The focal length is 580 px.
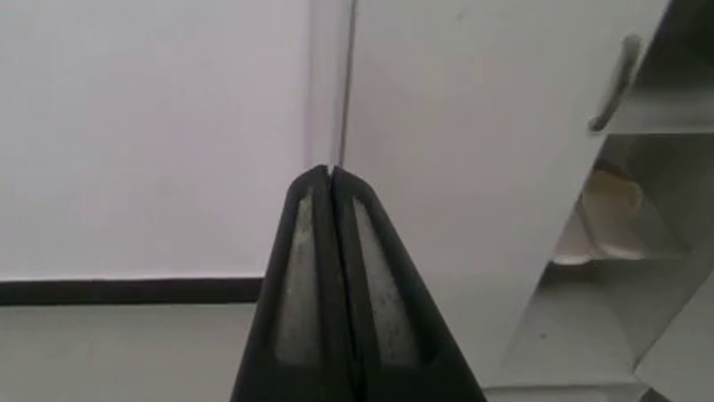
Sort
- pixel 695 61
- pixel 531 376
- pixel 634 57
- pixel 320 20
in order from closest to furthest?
1. pixel 634 57
2. pixel 320 20
3. pixel 695 61
4. pixel 531 376

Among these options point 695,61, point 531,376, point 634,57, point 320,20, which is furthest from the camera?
point 531,376

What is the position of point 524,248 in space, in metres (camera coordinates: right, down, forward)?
(0.203, 0.059, 0.752)

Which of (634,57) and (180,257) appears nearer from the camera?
(634,57)

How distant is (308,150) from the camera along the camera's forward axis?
3.233ft

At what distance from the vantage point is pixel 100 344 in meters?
1.117

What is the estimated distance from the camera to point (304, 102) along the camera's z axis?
0.920 m

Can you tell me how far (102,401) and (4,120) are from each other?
54.6 centimetres

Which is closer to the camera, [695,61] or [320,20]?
[320,20]

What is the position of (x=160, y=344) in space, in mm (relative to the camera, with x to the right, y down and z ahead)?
(-400, 290, 1135)

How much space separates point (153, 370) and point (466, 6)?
911mm

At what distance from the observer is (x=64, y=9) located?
0.768 meters

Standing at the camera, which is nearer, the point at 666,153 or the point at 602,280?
the point at 666,153

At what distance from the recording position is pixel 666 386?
3.294ft

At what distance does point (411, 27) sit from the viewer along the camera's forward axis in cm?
51.9

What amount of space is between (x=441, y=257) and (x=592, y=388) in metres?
0.610

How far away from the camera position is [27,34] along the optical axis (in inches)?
30.77

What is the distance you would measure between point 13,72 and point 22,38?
6.2 centimetres

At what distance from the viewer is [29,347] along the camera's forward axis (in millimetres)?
1091

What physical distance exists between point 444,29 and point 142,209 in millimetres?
706

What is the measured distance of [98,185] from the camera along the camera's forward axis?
3.213 feet

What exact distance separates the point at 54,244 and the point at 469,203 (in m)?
0.808

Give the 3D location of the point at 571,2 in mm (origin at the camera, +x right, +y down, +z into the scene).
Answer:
(180, -170, 528)
